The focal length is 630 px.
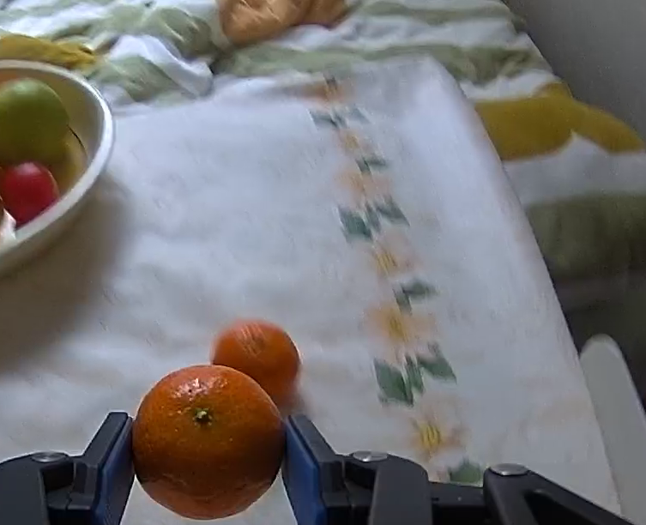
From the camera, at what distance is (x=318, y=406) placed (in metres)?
0.261

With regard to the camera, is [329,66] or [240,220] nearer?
[240,220]

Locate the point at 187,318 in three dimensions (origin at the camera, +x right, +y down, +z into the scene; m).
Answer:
(-0.061, 0.025, 0.284)

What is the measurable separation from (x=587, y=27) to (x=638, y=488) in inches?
37.53

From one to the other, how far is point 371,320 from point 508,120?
1.234ft

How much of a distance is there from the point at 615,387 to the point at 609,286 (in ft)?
1.117

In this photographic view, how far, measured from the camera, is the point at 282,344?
24.9 centimetres

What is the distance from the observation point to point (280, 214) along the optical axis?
0.338 m

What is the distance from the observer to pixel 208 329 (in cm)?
28.1

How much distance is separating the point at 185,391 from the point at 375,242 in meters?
0.217

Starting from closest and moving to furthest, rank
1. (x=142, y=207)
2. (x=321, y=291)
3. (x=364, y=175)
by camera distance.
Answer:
(x=321, y=291), (x=142, y=207), (x=364, y=175)

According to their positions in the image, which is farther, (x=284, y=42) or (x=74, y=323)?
(x=284, y=42)

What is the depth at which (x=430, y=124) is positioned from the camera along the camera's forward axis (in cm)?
39.6

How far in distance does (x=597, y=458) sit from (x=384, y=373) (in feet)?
0.331

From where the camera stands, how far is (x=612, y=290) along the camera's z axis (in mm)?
554

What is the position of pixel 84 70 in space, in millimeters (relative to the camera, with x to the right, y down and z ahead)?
(-259, -217, 657)

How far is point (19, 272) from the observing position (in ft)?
0.955

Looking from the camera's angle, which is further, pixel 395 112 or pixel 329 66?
pixel 329 66

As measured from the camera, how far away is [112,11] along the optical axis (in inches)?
33.95

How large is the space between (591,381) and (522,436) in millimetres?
40

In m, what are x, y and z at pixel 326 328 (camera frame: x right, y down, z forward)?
(0.002, 0.029, 0.290)

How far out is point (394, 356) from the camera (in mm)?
282

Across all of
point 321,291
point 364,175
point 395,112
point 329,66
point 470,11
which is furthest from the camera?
point 470,11
